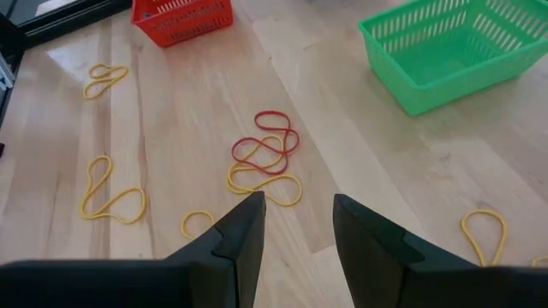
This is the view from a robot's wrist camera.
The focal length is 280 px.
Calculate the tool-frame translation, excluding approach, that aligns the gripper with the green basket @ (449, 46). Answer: 0.192 metres right; 0.062 metres up
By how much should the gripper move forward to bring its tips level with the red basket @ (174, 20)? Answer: 0.348 metres
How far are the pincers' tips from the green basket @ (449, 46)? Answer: 0.320 metres
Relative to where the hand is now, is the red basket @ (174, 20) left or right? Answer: Left
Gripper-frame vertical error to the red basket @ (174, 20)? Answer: 0.098 metres up
